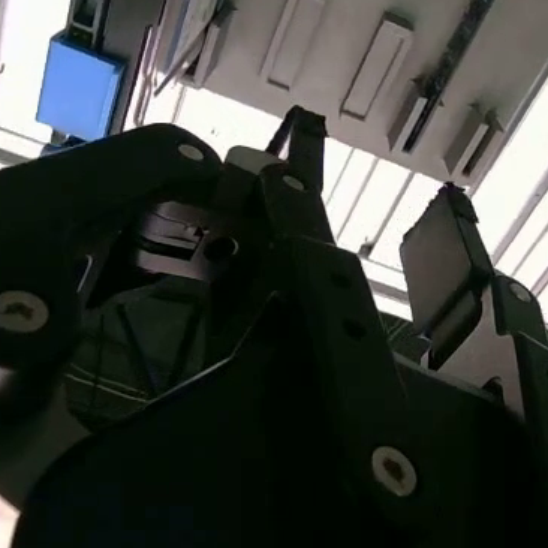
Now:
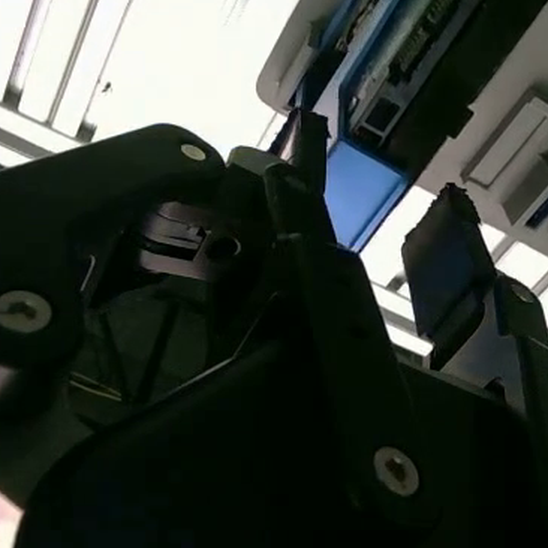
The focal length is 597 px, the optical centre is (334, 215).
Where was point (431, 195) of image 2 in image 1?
hidden
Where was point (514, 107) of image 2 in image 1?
[372, 34]
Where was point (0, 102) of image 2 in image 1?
out of view
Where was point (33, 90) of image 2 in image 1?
out of view
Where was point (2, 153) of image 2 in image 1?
out of view
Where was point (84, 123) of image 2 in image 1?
out of view
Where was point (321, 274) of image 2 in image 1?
on the gripper
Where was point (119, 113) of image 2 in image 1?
[15, 91]
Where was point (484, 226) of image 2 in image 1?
[380, 162]
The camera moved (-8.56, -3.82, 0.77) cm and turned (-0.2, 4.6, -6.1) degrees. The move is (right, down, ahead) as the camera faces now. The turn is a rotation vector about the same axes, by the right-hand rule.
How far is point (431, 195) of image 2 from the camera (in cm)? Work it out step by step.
Match in image 1: hidden, so can't triangulate
Depth by eye: about 33.5 cm
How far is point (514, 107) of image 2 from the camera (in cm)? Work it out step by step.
Match in image 1: (372, 34)
Lens distortion: small
With the camera's turn undone = (372, 34) rotated by (0.2, -4.6, 6.1) degrees = (343, 35)
Parallax in x = 343 - 514 = -171 px
Pixels from centre = 343 - 334 = 9 px
Depth = (focal length * move right - pixels from centre * move ahead) / parallax = (597 * (-8.56) - 9 * 0.77) / (-171) = (-5110.32 - 6.93) / (-171) = -5117.25 / (-171) = 29.9 cm
